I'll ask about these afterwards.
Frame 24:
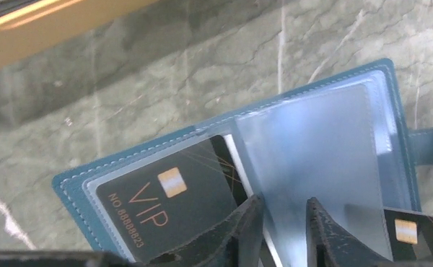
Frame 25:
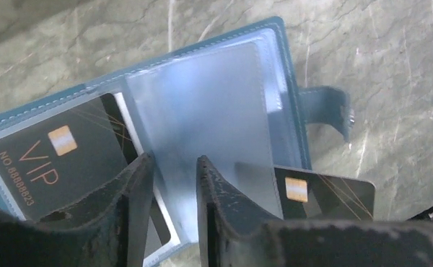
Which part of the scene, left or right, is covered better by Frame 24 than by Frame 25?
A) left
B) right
A

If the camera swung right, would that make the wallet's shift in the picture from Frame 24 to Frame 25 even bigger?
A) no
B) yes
B

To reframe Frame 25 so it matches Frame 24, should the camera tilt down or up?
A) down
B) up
B

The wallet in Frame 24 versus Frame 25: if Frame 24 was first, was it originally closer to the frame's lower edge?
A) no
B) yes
B

